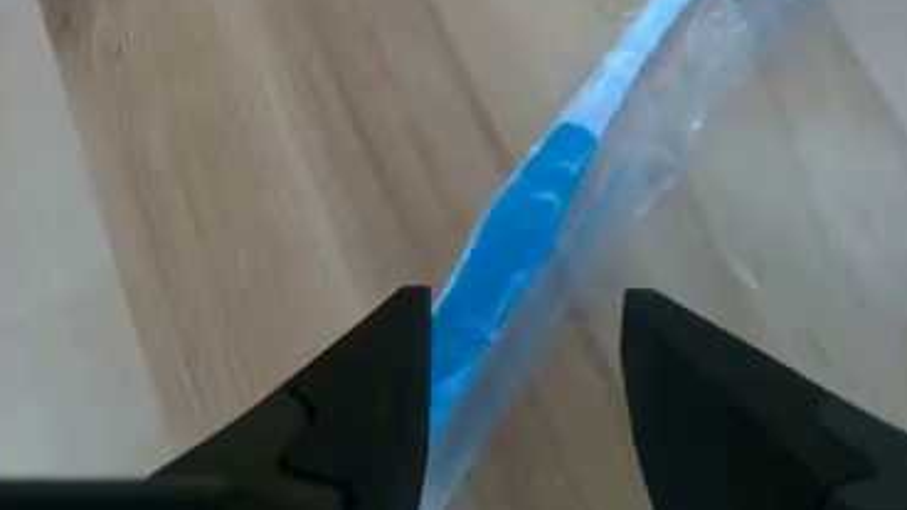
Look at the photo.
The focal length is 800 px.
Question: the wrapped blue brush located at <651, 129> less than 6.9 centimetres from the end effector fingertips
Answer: Yes

